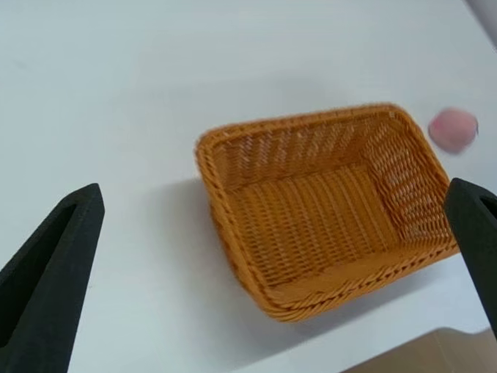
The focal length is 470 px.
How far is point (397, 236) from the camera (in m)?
0.599
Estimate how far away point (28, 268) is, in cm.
9.2
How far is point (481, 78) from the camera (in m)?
0.869
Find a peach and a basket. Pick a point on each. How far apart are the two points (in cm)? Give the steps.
Peach: at (454, 130), depth ≈ 70.4 cm
Basket: at (319, 204), depth ≈ 57.8 cm
Gap in the image plane ≈ 24.9 cm
Depth gap = 70.4 - 57.8 = 12.6 cm
Total distance = √(gap in the image plane² + depth gap²) = √(24.9² + 12.6²) = 27.9 cm
